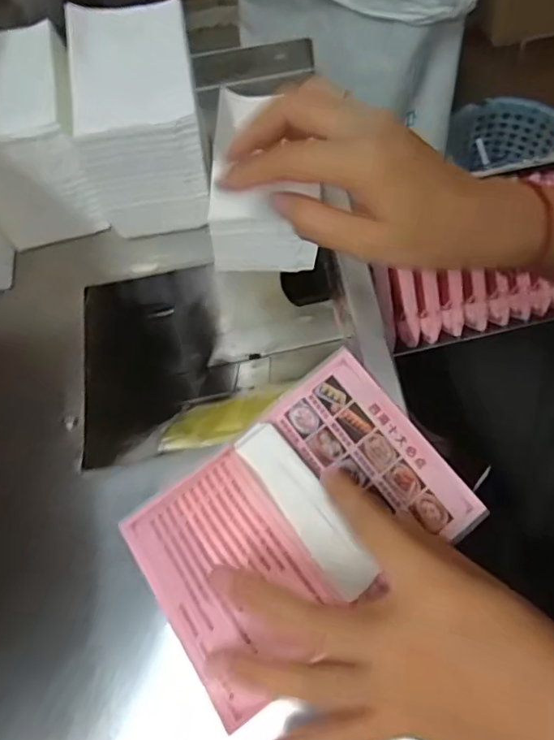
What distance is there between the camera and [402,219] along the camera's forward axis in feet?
0.763

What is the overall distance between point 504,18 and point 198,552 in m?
1.042

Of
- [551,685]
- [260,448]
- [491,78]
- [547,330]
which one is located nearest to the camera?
[551,685]

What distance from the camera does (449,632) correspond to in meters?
0.217

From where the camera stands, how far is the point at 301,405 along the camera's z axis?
0.319m

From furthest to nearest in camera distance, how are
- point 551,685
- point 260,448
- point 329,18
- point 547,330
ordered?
point 329,18
point 547,330
point 260,448
point 551,685

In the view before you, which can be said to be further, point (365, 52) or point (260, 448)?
point (365, 52)

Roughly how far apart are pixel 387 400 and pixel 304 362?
0.659 ft

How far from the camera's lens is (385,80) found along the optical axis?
29.93 inches

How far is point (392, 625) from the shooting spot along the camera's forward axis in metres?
0.222

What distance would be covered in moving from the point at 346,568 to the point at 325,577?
0.012 meters

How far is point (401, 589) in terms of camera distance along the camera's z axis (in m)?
0.227

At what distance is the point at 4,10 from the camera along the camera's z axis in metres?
0.939

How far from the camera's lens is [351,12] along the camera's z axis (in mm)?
690

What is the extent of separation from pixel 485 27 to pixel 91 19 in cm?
91.1

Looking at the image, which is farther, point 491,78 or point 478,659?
point 491,78

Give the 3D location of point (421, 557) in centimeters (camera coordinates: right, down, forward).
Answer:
(6.2, 7.8, 22.9)

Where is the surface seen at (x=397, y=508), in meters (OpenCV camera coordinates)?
(0.067, 0.074, 0.291)

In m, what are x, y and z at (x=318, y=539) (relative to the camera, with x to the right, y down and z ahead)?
(0.023, 0.085, 0.281)

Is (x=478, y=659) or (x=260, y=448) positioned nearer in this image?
(x=478, y=659)

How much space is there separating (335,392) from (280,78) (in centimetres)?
28.2

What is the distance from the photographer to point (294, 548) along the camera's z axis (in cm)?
27.9

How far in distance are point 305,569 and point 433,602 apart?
0.073m
